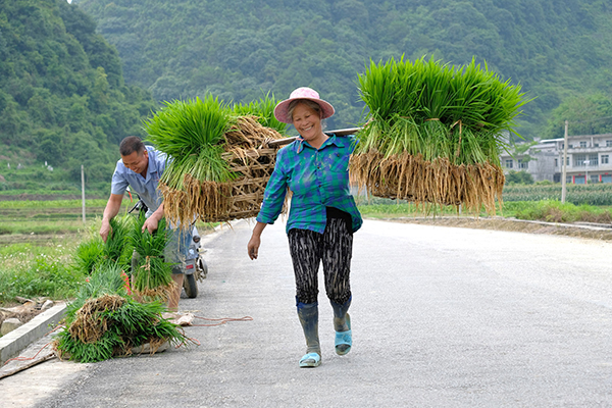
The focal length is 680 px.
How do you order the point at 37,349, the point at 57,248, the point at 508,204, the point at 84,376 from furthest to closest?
1. the point at 508,204
2. the point at 57,248
3. the point at 37,349
4. the point at 84,376

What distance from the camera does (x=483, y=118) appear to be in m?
4.70

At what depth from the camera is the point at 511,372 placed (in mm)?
4273

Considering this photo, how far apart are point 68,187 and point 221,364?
73401mm

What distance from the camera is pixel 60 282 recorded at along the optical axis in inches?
334

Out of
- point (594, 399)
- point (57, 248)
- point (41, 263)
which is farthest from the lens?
point (57, 248)

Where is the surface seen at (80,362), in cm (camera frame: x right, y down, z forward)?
(-165, 116, 500)

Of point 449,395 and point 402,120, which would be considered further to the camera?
point 402,120

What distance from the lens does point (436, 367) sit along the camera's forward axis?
446 centimetres

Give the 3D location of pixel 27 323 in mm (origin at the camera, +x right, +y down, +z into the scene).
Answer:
(-2596, 1115, 6352)

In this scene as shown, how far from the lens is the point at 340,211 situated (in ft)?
15.8

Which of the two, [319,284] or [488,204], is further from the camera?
[319,284]

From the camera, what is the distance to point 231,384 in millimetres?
4246

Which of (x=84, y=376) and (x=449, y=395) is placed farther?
(x=84, y=376)

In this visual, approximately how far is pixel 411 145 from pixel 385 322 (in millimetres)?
2246

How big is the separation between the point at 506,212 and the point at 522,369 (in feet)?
120

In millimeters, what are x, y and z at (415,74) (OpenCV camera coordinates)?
(762, -897, 4742)

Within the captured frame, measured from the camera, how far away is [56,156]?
77.6 meters

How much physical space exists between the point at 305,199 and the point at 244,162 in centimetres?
93

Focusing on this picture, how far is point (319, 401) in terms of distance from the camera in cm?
378

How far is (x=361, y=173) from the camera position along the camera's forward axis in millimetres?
4707

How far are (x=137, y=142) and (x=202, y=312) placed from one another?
2111 millimetres

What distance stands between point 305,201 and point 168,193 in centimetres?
136
